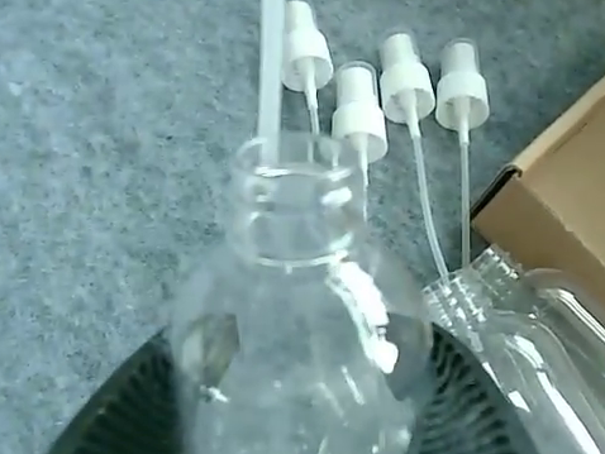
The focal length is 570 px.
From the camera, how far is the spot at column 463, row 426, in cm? 9 cm or so.
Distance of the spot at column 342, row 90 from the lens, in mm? 239 mm or so.
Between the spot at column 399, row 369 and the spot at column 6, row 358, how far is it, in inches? About 5 in apart.
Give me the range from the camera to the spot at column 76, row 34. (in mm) Approximately 247 mm.
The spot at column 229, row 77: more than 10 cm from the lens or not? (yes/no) yes
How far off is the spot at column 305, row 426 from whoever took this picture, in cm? The depth is 11 cm.
